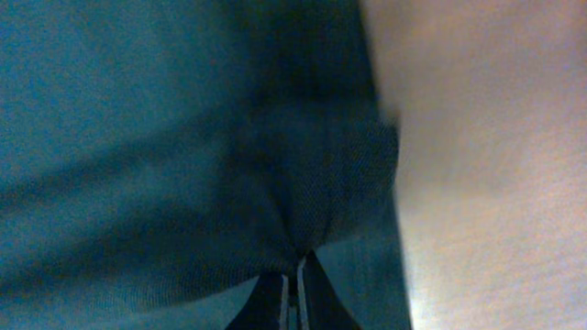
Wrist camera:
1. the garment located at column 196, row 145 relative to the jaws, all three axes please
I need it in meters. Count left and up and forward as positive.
[+0.040, +0.025, +0.047]
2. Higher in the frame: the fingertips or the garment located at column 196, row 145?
the garment located at column 196, row 145
